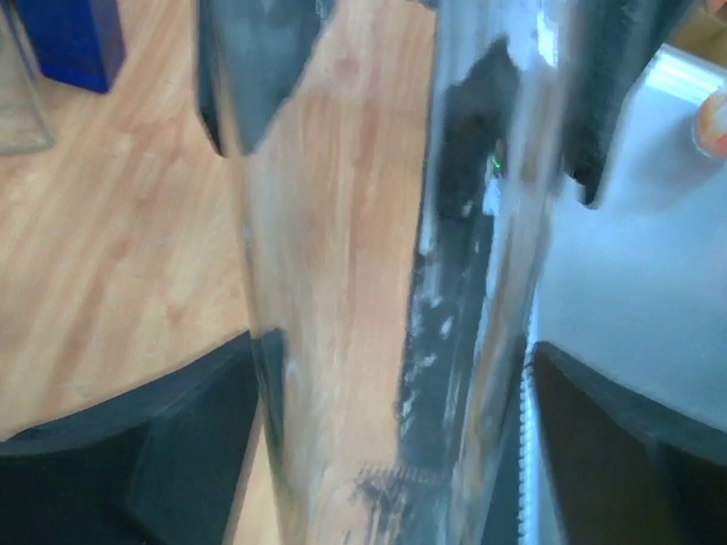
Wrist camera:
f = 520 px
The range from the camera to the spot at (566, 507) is 0.107 meters.
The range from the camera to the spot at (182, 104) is 0.528 meters.
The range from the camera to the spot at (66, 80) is 0.499 meters.
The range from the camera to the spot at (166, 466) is 0.088 meters.
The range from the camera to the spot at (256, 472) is 0.408 meters.
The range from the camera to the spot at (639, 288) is 0.586 meters.
